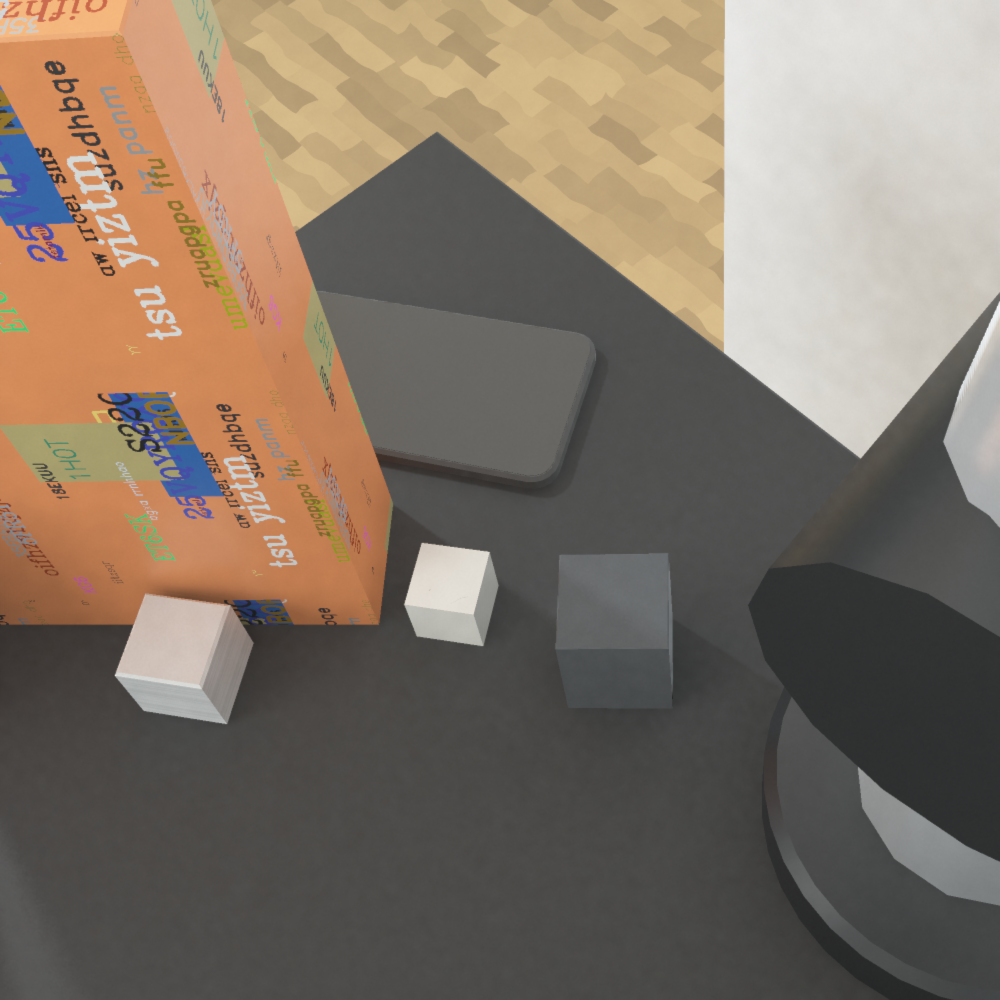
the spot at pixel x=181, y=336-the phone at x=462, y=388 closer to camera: spot at pixel x=181, y=336
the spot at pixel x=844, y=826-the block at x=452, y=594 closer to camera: spot at pixel x=844, y=826
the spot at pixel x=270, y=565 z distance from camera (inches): 20.8
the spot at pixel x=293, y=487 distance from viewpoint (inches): 18.9
